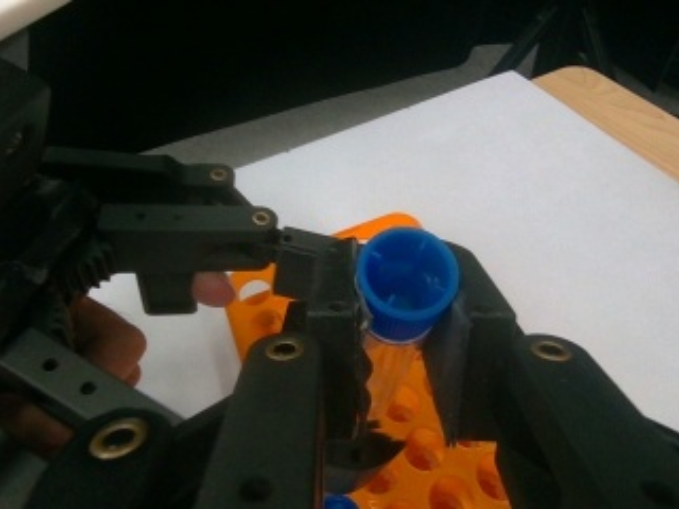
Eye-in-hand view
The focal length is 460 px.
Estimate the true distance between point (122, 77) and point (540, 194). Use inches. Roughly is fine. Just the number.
34
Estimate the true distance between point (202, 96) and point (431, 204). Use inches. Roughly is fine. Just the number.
33
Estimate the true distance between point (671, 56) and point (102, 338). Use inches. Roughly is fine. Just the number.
60
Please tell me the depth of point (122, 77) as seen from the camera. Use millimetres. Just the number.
906
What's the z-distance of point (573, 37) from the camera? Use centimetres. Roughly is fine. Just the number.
129
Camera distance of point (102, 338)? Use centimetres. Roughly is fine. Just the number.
16
